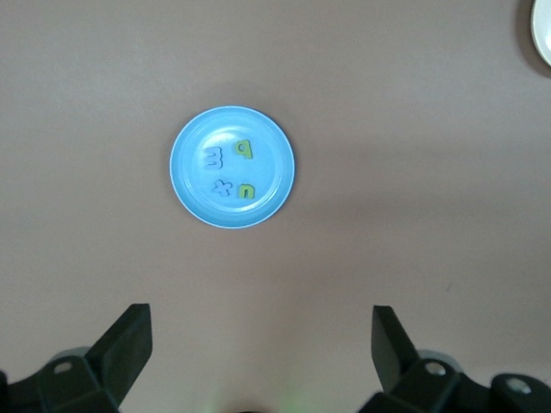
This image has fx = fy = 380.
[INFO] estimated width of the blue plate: 19.9 centimetres.
